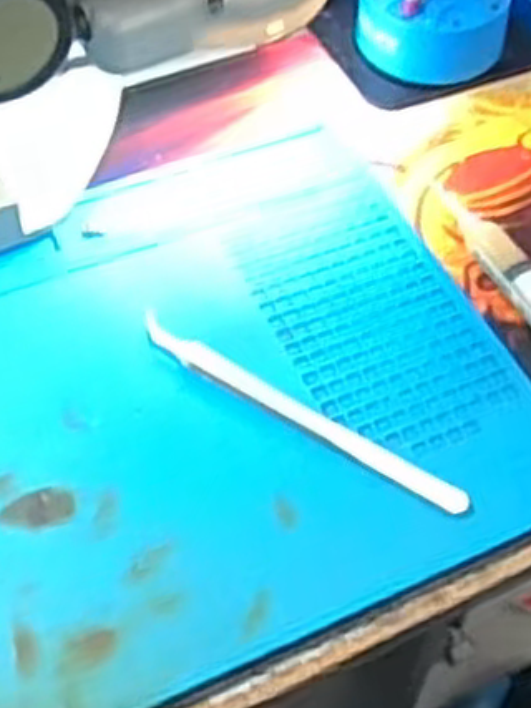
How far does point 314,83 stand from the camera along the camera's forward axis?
60.0 cm

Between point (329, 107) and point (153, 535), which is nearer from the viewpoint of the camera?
point (153, 535)

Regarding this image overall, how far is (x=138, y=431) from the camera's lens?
471 millimetres

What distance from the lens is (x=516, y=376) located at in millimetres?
495

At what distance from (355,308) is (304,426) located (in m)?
0.067

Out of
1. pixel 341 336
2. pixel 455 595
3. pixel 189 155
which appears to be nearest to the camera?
pixel 455 595

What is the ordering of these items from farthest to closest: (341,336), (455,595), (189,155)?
(189,155) > (341,336) > (455,595)

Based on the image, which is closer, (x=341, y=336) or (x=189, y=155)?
(x=341, y=336)

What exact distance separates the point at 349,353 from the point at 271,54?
19.3 centimetres

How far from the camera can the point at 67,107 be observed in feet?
1.883

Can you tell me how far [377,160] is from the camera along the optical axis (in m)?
0.573

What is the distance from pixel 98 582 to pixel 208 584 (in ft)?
0.129

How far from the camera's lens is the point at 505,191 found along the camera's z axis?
562 mm

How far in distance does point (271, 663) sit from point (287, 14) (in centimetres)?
25.1

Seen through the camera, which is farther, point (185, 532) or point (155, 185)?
point (155, 185)

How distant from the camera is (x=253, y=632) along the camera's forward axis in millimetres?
430

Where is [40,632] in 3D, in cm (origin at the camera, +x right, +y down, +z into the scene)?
(-7.8, 9.6, 42.3)

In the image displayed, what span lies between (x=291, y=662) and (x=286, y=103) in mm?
282

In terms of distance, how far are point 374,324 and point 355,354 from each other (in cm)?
1.9

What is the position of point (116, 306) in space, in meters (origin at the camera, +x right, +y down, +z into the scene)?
(-0.062, -0.020, 0.503)

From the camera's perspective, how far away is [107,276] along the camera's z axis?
51.6 cm

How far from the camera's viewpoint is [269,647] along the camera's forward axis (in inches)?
16.95

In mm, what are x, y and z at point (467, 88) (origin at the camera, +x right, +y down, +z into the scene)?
(103, -135, 602)
